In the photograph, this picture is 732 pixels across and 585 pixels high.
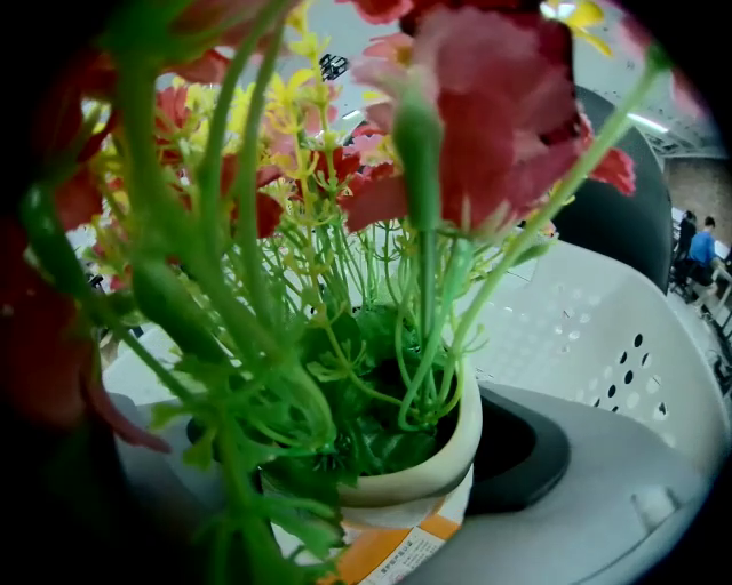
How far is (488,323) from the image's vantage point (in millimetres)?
760

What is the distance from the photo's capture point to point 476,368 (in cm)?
60.7

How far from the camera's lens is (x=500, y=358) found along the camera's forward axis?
24.01 inches

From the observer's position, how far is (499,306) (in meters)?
0.83

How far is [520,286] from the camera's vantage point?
3.028 feet

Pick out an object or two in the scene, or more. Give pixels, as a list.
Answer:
- pot (422, 467)
